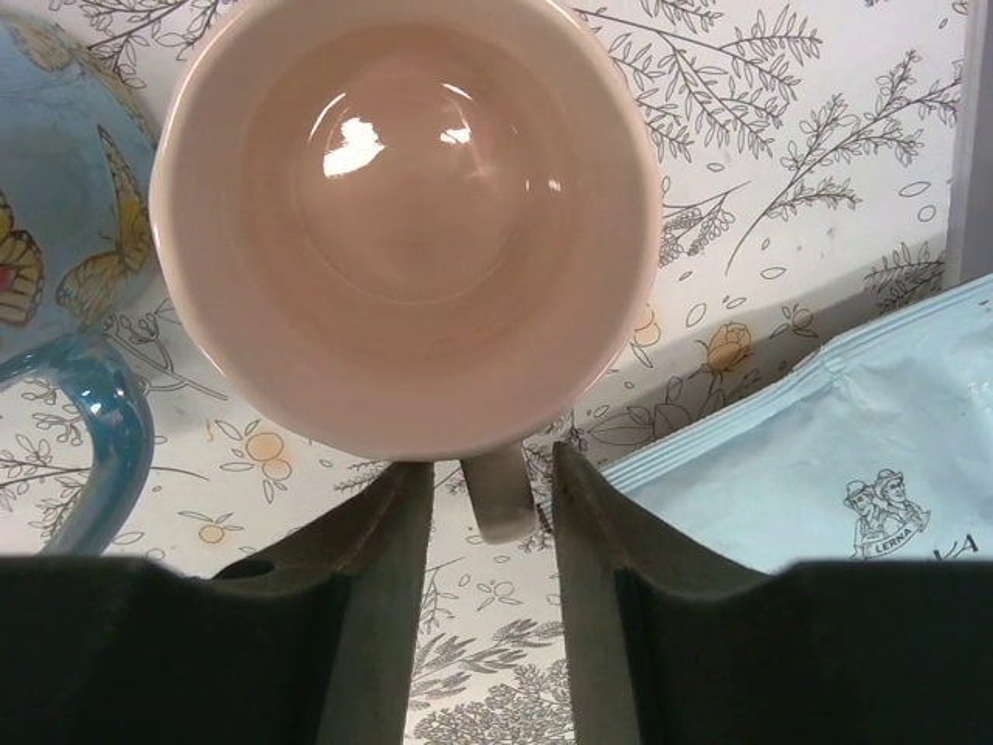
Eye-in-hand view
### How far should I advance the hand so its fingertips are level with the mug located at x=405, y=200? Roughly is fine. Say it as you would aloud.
Six centimetres

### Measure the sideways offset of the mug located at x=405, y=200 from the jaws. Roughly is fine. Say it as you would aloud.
Left two centimetres

